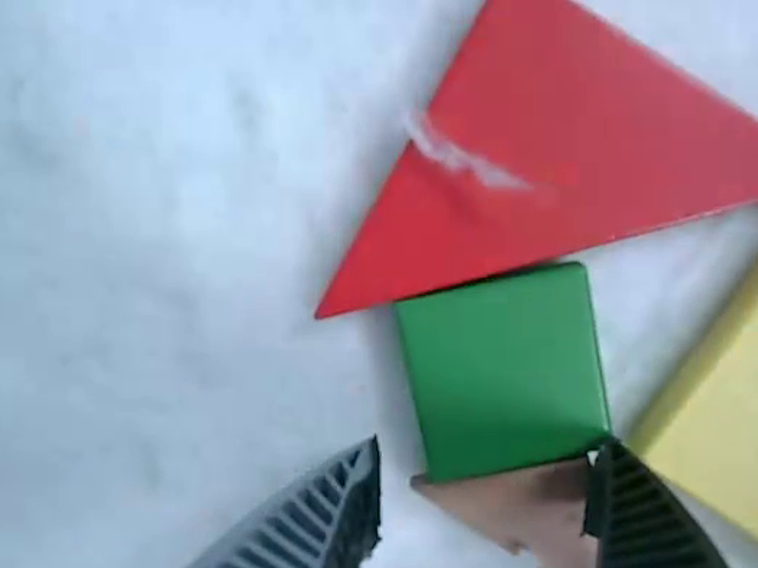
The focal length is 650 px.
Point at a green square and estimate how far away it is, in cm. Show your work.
Position in the image: (504, 369)
Edges: (487, 279), (525, 467)
Apparent span = sqrt((525 - 487)**2 + (467 - 279)**2) = 192 px
Physical span ~ 3.5 cm
Depth = focal length * physical span / apparent span = 650 * 3.5 / 192 = 11.8 cm
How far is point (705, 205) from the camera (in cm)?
11.1
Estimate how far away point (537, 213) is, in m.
0.113
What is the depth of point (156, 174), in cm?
11.9
